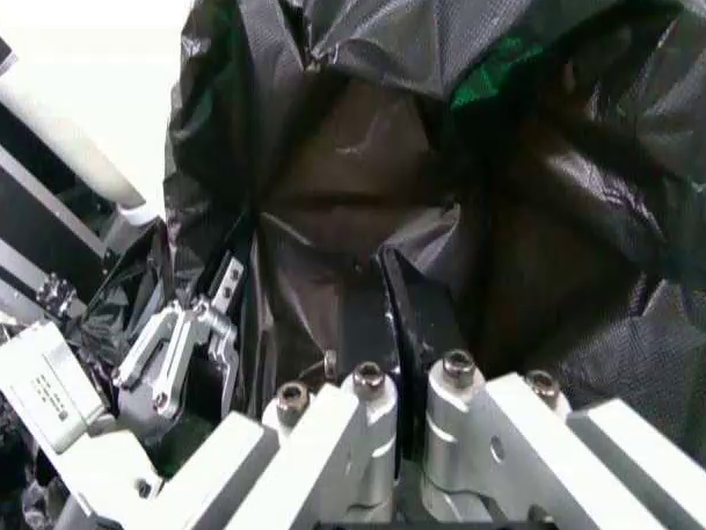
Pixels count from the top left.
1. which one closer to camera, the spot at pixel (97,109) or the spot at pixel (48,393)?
The spot at pixel (48,393).
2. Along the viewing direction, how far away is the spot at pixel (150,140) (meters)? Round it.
0.69 meters.
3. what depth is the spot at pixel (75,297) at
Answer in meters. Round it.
1.00 meters.
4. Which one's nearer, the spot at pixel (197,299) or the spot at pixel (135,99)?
The spot at pixel (197,299).
